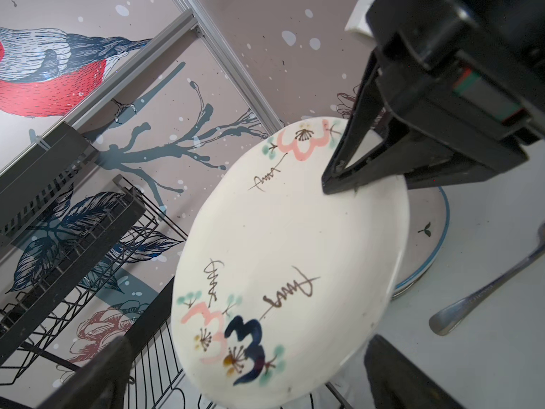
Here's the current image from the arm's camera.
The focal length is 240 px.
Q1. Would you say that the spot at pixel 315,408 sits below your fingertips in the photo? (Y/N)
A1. Y

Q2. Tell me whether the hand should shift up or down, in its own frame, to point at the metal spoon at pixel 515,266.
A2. down

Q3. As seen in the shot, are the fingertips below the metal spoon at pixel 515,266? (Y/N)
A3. Y

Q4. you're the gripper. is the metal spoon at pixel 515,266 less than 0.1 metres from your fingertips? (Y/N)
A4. N

